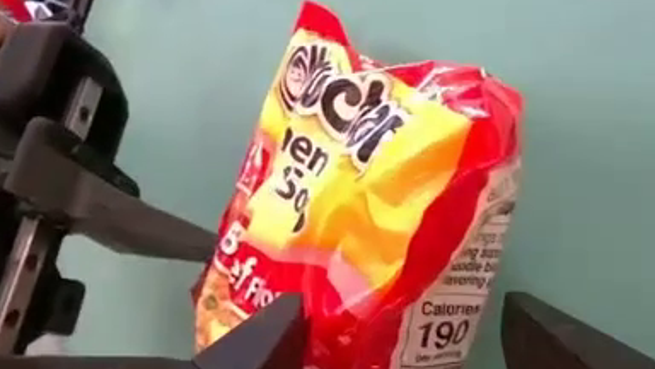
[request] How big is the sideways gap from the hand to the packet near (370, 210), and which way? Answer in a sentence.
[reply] It's 10 mm to the left.
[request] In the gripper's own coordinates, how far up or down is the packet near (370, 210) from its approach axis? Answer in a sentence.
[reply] I'd say 23 mm up.
